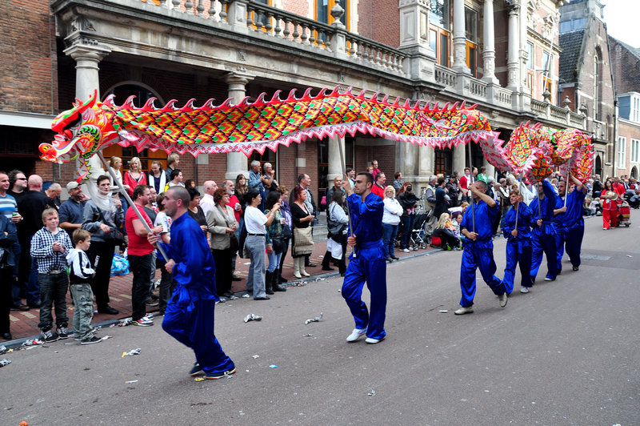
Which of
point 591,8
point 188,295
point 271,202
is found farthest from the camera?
point 591,8

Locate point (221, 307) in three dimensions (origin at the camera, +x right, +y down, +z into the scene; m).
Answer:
(-1.52, 1.44, 7.98)

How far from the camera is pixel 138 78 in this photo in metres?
13.6

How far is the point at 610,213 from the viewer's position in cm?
1850

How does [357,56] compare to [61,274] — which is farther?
[357,56]

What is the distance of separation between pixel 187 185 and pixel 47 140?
3.55 m

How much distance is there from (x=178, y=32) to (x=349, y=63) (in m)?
6.19

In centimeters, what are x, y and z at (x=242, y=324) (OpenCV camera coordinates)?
(-105, 150, 699)

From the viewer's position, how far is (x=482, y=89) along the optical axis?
24.9 meters

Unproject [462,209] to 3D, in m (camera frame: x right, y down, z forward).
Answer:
(4.12, -0.10, 14.99)

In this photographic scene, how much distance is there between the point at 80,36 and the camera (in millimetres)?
10516

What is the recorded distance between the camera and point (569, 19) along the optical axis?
43.8 metres

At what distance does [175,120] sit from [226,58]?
23.9 ft

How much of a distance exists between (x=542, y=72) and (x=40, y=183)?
1329 inches

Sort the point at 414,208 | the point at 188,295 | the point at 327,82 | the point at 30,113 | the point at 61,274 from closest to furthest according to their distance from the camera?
the point at 188,295 → the point at 61,274 → the point at 30,113 → the point at 414,208 → the point at 327,82

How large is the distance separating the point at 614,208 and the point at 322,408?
17632mm

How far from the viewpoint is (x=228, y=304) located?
8.14 meters

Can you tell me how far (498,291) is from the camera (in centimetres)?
752

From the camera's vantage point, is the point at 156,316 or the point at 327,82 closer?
the point at 156,316

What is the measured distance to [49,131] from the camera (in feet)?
36.4

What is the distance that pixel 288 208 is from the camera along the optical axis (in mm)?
9422

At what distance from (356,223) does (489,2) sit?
76.0ft

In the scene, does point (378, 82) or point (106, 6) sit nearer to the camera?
point (106, 6)
